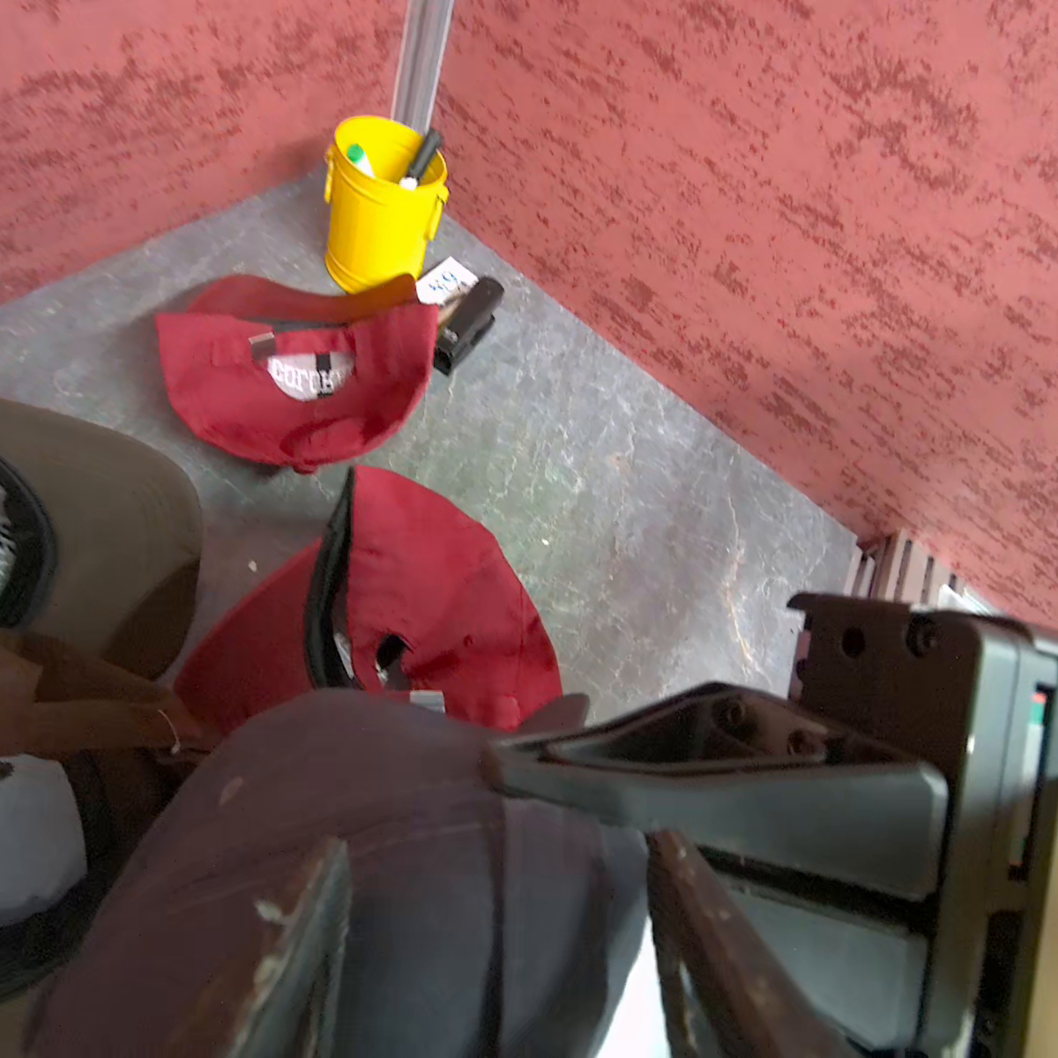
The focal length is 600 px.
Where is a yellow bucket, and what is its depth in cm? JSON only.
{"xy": [384, 222], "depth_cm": 52.4}
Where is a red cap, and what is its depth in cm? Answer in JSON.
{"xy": [296, 394], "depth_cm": 49.6}
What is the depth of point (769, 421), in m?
0.693
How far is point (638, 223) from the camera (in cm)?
64.8
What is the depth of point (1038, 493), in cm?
58.0
